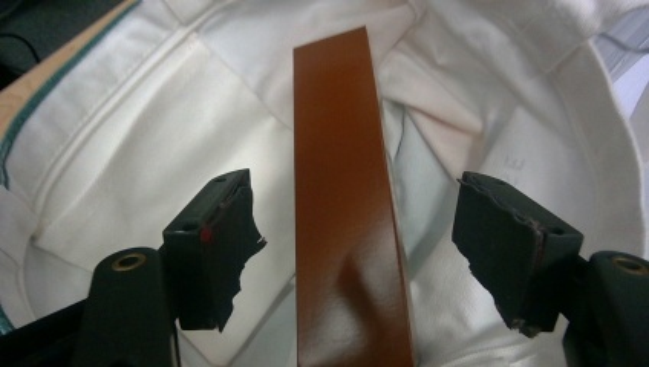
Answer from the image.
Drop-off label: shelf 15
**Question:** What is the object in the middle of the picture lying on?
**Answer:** It is lying on white cloth.

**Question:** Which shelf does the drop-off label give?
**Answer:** Shelf 15

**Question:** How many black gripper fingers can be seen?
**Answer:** There are two black gripper fingers.

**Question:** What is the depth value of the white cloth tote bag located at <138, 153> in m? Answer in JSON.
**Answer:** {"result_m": 0.197}

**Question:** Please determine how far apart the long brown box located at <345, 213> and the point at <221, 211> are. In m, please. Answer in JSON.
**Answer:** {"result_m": 0.085}

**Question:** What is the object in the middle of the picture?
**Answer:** It is a long, shiny brown box.

